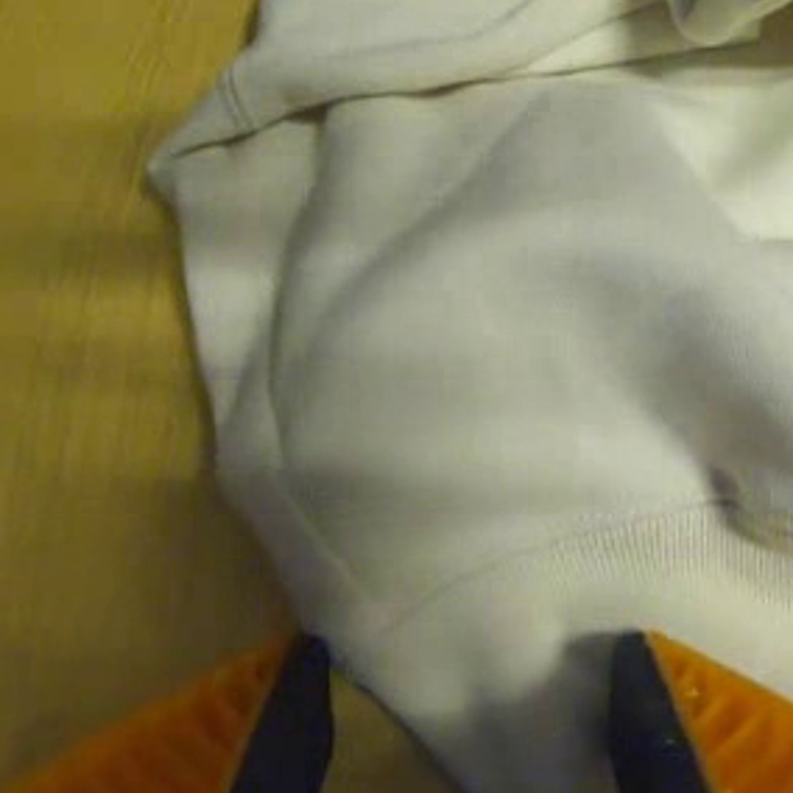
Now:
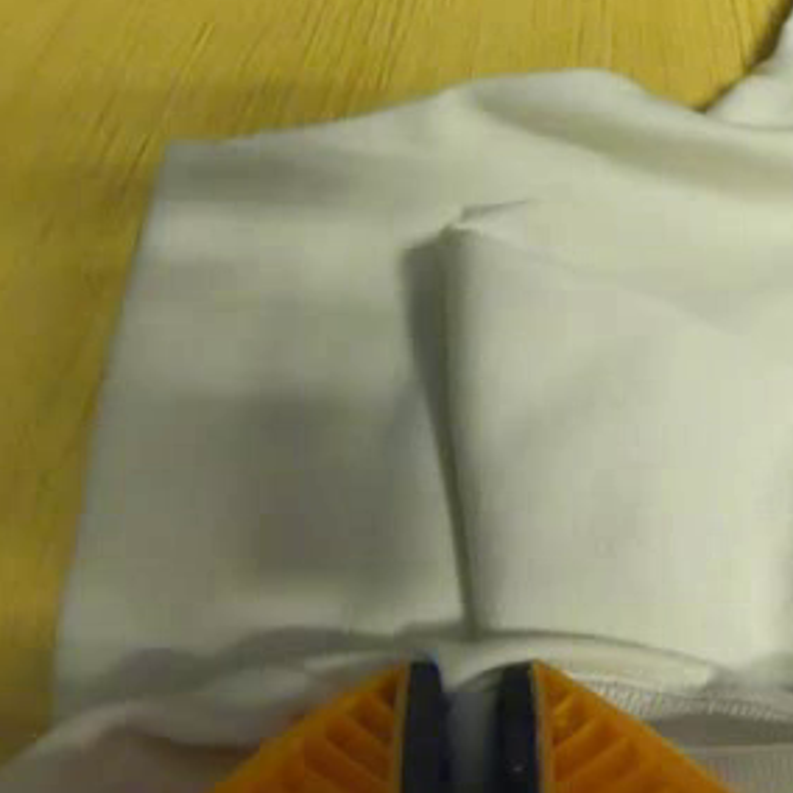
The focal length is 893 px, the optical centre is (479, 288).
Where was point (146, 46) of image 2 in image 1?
out of view
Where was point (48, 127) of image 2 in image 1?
out of view
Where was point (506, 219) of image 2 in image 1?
out of view
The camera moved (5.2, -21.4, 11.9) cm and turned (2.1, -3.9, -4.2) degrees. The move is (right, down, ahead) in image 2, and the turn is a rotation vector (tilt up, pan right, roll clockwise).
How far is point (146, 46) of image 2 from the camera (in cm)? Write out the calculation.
Match in image 1: out of view, so can't triangulate
Estimated depth ≈ 26.3 cm
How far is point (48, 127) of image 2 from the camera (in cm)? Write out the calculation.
Match in image 1: out of view, so can't triangulate
Estimated depth ≈ 24.2 cm
